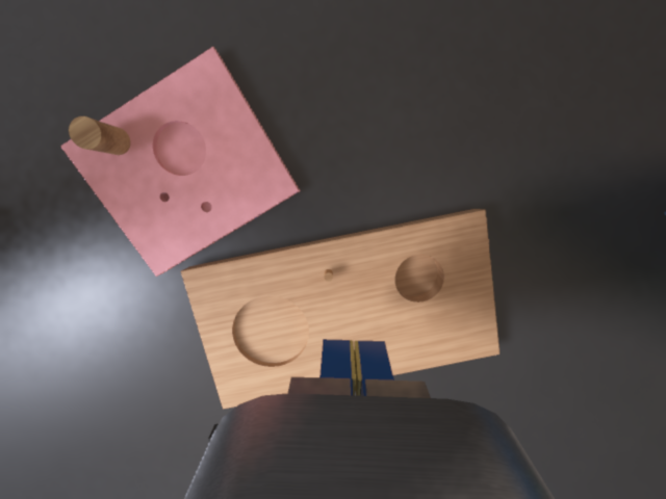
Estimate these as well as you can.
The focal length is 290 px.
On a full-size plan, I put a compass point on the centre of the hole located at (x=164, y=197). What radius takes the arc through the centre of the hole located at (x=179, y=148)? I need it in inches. ~1.2 in
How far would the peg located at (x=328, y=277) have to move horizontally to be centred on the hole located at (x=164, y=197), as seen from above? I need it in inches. ~4.2 in
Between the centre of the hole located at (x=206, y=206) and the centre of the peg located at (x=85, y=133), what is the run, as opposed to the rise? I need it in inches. ~2.4 in
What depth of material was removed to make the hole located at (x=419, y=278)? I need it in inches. ~0.4 in
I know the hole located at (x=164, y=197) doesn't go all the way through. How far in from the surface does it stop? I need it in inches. ~0.2 in
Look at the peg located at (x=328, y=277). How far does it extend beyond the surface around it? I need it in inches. ~0.4 in
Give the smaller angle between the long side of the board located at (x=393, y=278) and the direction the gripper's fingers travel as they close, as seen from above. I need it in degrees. ~13 deg
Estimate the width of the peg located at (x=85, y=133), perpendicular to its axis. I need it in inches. ~0.6 in
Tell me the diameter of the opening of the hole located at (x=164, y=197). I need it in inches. ~0.2 in
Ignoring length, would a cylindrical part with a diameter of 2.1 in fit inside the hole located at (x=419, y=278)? nope
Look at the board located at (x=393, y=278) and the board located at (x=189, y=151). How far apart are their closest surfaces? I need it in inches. ~0.2 in
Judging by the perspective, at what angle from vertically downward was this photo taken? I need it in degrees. ~11 deg
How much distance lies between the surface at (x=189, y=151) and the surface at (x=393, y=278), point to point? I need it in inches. ~5.7 in
